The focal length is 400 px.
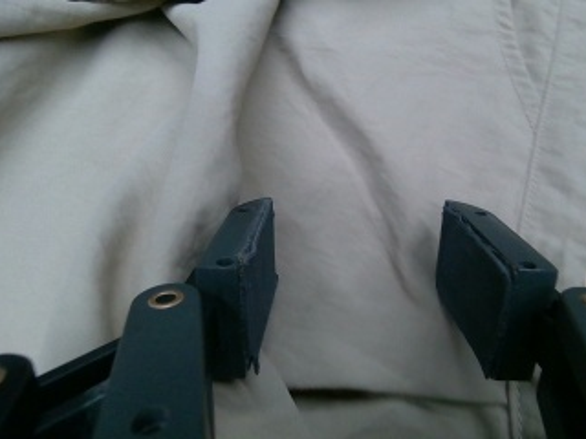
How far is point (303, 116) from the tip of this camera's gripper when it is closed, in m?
0.043

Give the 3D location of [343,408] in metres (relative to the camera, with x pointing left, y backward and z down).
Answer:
(-0.011, -0.081, 0.039)

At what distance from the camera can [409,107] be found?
119mm

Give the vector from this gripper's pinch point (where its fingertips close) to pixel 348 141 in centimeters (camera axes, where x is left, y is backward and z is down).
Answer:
(0.2, -0.1, -3.1)

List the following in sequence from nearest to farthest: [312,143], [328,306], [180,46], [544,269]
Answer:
1. [544,269]
2. [328,306]
3. [312,143]
4. [180,46]

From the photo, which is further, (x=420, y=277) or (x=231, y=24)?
(x=231, y=24)

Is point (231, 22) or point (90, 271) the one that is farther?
point (231, 22)

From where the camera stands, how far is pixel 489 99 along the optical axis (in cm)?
12.0

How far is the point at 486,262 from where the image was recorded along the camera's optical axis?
7.2cm

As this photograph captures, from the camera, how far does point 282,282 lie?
9.3 cm

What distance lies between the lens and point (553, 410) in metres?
0.063

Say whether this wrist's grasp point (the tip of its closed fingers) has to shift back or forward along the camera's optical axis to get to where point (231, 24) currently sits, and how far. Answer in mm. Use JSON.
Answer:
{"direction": "forward", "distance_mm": 19}

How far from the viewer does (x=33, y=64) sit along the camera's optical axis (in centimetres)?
13.0

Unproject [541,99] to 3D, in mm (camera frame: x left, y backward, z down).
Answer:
(-78, -119, -38)

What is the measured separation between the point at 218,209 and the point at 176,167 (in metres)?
0.016

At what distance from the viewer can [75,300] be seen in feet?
0.299

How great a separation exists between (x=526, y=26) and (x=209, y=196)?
0.425 feet

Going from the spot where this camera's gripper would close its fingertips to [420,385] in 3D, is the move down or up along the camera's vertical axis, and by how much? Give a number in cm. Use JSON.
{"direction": "down", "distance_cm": 2.6}

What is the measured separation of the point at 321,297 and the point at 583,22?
15.9 cm

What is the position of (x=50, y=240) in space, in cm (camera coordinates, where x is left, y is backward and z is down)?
(5.8, -10.0, 0.5)

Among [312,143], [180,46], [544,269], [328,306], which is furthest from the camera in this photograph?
[180,46]

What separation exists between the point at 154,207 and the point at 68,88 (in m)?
0.059

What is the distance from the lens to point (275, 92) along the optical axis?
0.411ft

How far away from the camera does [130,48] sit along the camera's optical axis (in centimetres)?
14.2

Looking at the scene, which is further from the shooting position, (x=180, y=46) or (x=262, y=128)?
(x=180, y=46)

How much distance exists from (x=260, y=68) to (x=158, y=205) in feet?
0.199

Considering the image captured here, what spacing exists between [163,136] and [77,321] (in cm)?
5.4
